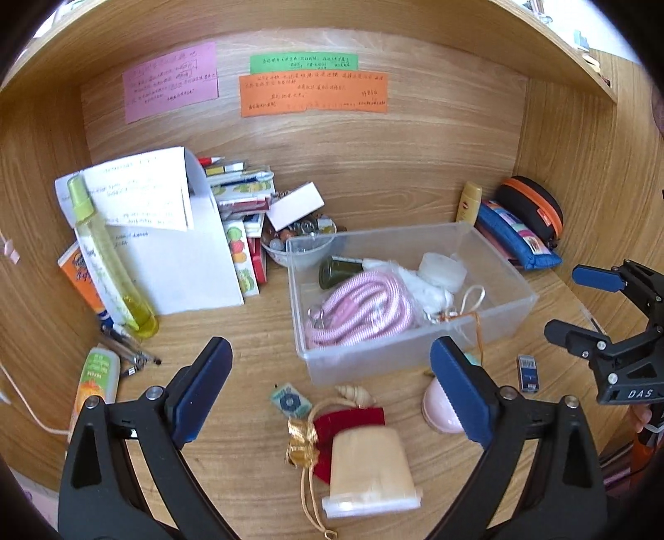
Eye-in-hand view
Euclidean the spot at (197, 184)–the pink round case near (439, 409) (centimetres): 29.1
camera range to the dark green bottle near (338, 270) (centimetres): 29.5
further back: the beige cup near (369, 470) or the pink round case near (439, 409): pink round case
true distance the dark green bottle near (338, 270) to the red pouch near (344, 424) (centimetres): 16.9
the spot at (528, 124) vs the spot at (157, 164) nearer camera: spot at (157, 164)
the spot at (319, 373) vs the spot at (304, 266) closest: spot at (319, 373)
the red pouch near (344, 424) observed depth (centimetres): 18.2
